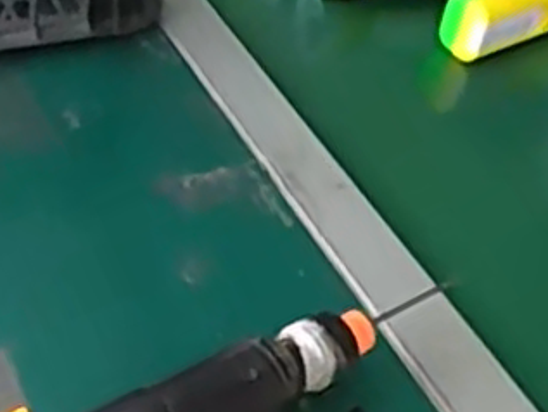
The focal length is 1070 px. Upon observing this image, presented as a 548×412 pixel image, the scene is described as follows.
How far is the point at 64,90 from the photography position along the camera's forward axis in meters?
0.59

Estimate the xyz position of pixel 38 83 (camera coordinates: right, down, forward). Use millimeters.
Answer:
(-133, -69, 590)

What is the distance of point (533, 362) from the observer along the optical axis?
3.667ft

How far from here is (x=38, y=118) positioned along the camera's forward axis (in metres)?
0.57

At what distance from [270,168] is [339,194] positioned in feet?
0.13

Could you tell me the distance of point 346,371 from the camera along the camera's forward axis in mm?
470

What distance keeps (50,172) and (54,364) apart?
113 mm

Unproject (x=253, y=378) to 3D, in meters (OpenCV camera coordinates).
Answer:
(-0.009, 0.067, 0.429)

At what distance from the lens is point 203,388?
42.5 centimetres

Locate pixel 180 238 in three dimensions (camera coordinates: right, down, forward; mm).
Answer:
(-47, 15, 528)

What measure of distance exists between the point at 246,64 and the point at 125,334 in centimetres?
22.9

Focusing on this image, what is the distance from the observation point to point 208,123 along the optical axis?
1.935 feet

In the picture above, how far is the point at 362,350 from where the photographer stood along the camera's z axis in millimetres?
475

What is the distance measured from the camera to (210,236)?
53.2 centimetres

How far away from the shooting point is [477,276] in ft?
3.62
